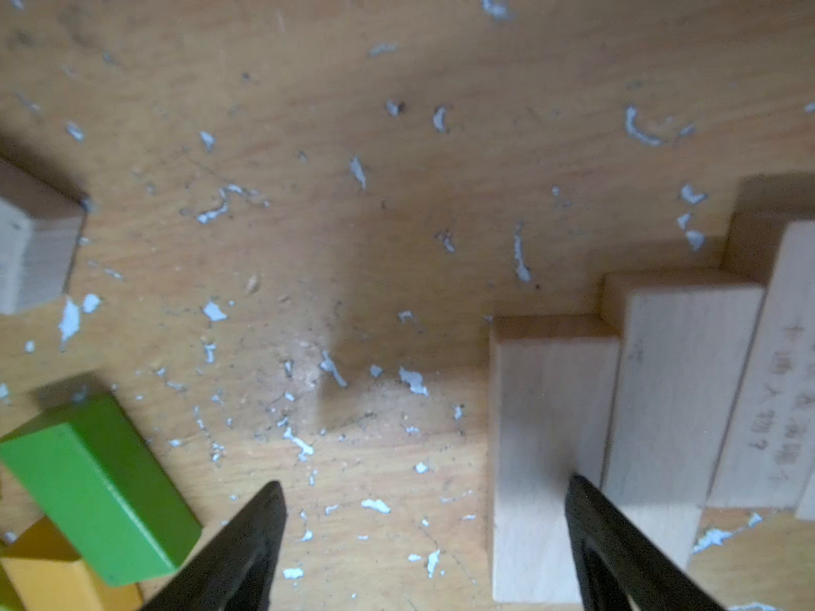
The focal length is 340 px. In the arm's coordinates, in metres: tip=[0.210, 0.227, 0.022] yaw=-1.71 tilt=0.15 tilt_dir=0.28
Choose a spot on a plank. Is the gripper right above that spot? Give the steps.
Plank: pixel (681, 316)
Spot straight below the gripper: (418, 457)
Gap right in the image: about 0.061 m
Gap up in the image: about 0.051 m
Image right, in the arm's axes = (cos(yaw), sin(yaw)) = (cos(-1.71), sin(-1.71)) = (-0.139, -0.990)
Image up, in the arm's axes = (-sin(yaw), cos(yaw)) = (0.990, -0.139)
Move = gap right * image right + gap up * image up = 0.061 * (-0.139, -0.990) + 0.051 * (0.990, -0.139) = (0.042, -0.067) m
Goal = tip + move = (0.210, 0.227) + (0.042, -0.067) = (0.252, 0.160) m
Length of the move = sqrt(0.042^2 + (-0.067)^2) = 0.079 m
Lined up (within 0.02 m)? 0.079 >= 0.02, so no
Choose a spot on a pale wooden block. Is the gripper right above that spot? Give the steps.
Pale wooden block: pixel (552, 355)
Spot straight below the gripper: (418, 457)
Gap right in the image: about 0.033 m
Gap up in the image: about 0.041 m
Image right, in the arm's axes = (cos(yaw), sin(yaw)) = (cos(-1.71), sin(-1.71)) = (-0.139, -0.990)
Image up, in the arm's axes = (-sin(yaw), cos(yaw)) = (0.990, -0.139)
Move = gap right * image right + gap up * image up = 0.033 * (-0.139, -0.990) + 0.041 * (0.990, -0.139) = (0.036, -0.038) m
Goal = tip + move = (0.210, 0.227) + (0.036, -0.038) = (0.246, 0.189) m
Length of the move = sqrt(0.036^2 + (-0.038)^2) = 0.052 m
Lined up (within 0.02 m)? 0.052 >= 0.02, so no
